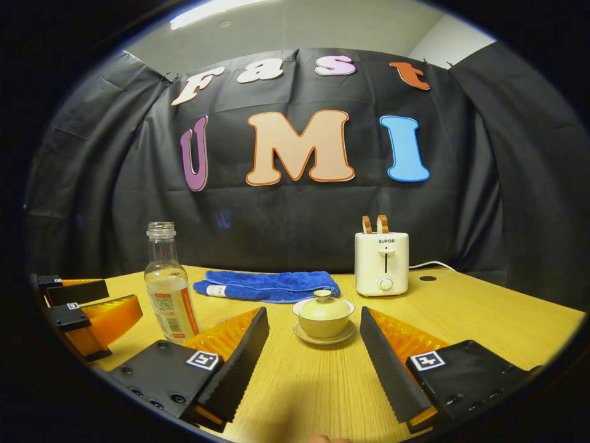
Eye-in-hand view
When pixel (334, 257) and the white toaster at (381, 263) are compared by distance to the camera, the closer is the white toaster at (381, 263).
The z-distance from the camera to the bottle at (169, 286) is 7.2 in.
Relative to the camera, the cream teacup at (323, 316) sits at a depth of 9.0 in.
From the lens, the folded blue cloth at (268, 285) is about 18.8 in away.
